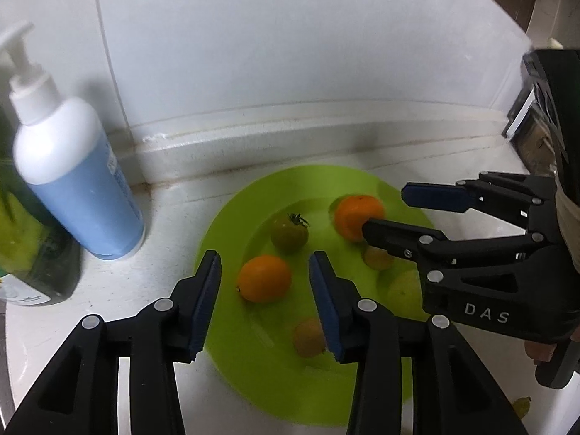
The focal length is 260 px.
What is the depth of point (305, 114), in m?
0.243
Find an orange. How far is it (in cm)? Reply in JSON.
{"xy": [264, 278], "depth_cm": 15.9}
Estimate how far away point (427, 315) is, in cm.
13.3
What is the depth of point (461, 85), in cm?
26.9
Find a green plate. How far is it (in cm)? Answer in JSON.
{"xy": [248, 340], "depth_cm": 15.0}
